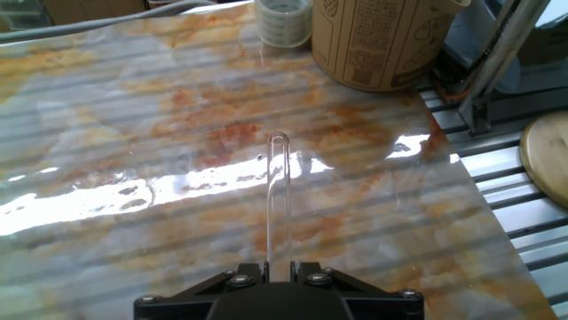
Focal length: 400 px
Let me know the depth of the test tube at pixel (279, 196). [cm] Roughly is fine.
50 cm.
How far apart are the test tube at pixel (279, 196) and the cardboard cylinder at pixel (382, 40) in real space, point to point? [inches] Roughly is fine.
9 in.
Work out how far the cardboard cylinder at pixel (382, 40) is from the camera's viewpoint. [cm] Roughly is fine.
51 cm.
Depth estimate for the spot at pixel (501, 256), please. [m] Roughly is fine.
0.47 m.
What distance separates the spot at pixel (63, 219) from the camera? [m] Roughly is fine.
0.48 m.
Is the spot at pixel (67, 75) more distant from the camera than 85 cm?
No.
